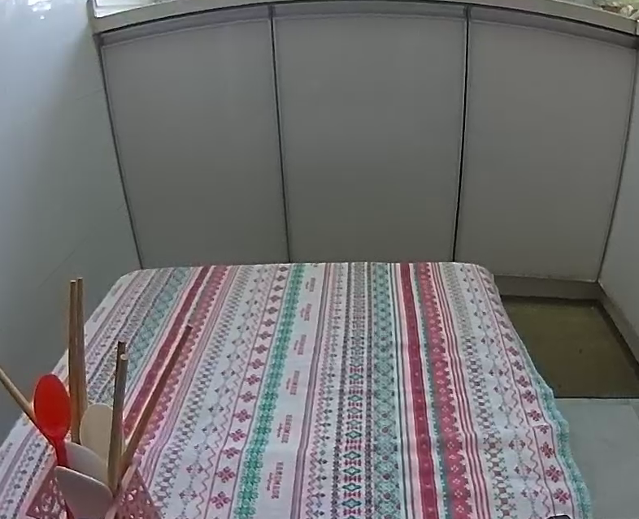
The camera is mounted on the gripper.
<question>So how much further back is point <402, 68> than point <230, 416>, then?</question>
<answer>About 521 millimetres.</answer>
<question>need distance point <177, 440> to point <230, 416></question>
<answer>About 63 millimetres.</answer>
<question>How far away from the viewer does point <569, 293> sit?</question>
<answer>About 1236 millimetres.</answer>
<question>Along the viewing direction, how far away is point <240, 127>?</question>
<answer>About 1113 millimetres.</answer>
